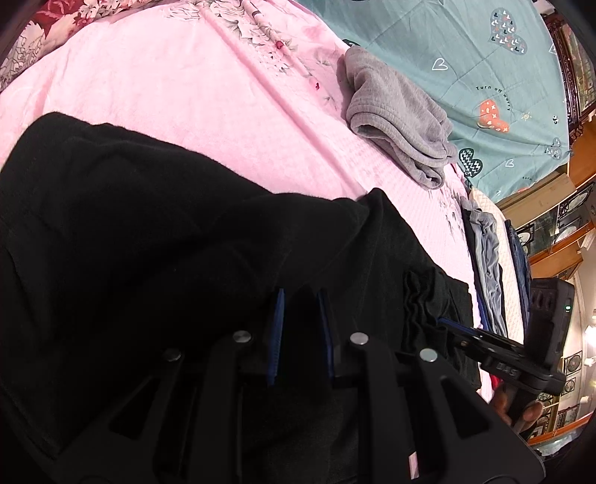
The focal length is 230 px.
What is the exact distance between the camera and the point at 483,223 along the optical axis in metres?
0.499

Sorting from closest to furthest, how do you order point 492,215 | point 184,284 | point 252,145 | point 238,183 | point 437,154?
point 184,284
point 238,183
point 252,145
point 437,154
point 492,215

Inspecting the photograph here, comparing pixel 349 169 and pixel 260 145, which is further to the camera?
pixel 349 169

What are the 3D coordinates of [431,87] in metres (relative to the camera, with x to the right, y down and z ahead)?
(0.367, -0.416, 0.451)

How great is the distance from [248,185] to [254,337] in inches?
3.56

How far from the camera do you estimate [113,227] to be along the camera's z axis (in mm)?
78

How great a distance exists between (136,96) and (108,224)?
0.357 ft

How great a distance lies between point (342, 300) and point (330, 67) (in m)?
0.381

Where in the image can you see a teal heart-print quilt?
[466,56]

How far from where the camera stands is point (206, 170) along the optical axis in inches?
4.66

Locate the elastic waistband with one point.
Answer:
(425, 302)

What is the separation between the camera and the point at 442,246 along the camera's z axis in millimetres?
350

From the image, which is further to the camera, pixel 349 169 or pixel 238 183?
pixel 349 169

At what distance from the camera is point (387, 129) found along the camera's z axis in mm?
249

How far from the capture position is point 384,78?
0.253 m

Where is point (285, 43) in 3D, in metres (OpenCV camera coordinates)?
(-0.019, -0.298, 0.258)

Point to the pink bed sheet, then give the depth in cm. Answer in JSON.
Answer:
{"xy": [179, 89], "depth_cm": 13.7}

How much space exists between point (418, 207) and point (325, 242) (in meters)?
0.254

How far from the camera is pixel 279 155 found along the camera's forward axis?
6.95 inches

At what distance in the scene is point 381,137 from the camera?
0.895 feet
